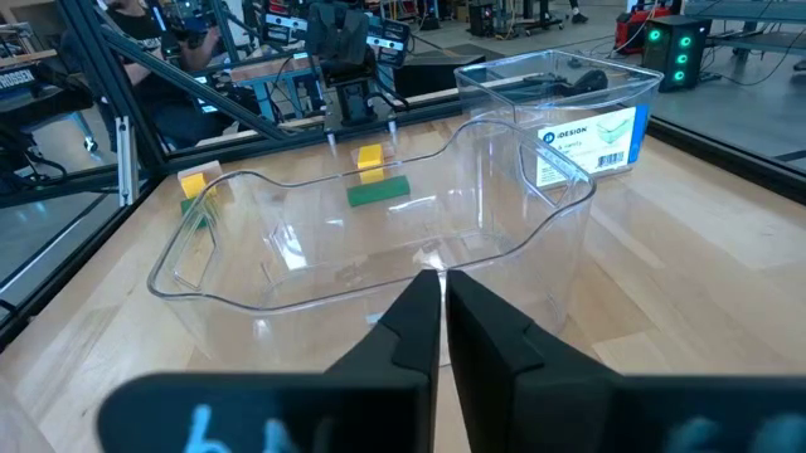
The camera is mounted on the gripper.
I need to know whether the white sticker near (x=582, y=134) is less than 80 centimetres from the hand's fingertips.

Yes

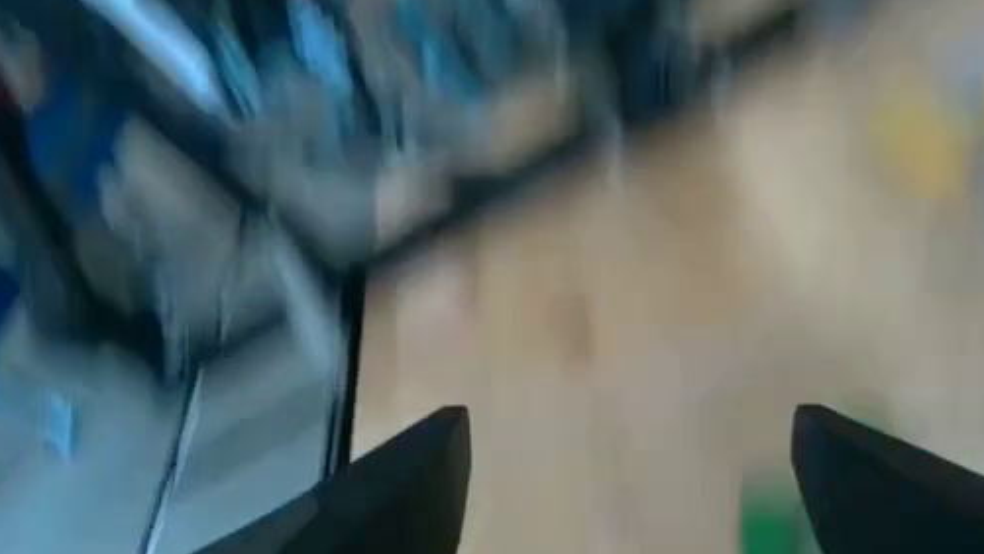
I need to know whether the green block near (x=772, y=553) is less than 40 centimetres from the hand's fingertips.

Yes

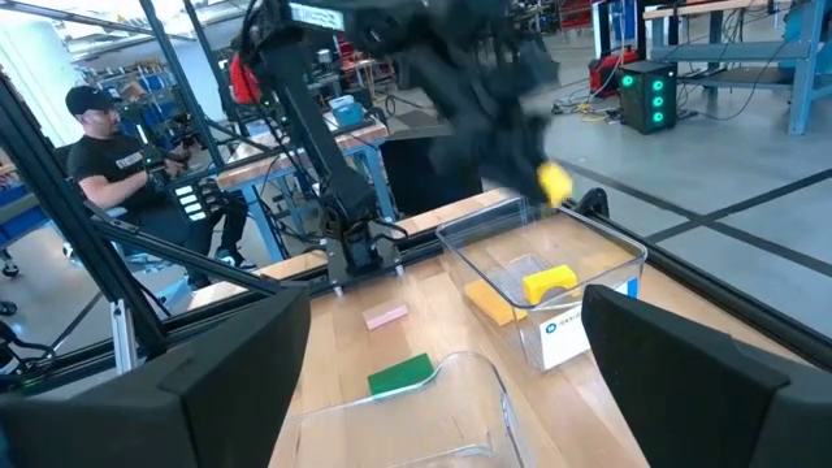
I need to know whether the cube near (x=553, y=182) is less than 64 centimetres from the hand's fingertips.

Yes

